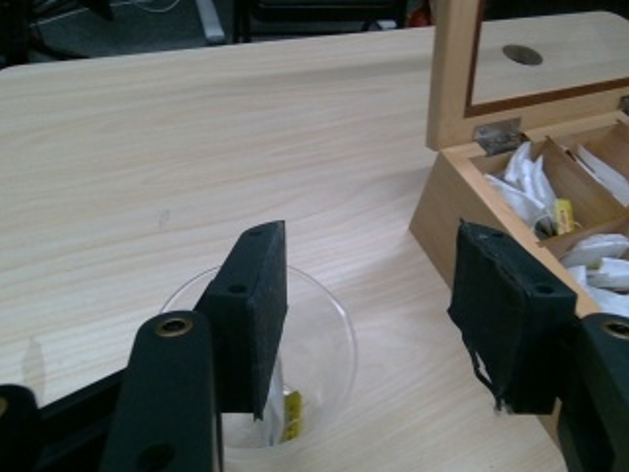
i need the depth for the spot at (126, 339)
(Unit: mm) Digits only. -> 245
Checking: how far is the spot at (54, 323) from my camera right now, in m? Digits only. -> 0.249
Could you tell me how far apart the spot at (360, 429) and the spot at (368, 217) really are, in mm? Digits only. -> 150
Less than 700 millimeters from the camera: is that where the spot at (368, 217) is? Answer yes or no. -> yes
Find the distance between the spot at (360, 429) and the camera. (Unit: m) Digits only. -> 0.222
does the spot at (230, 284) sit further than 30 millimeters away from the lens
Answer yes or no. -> yes
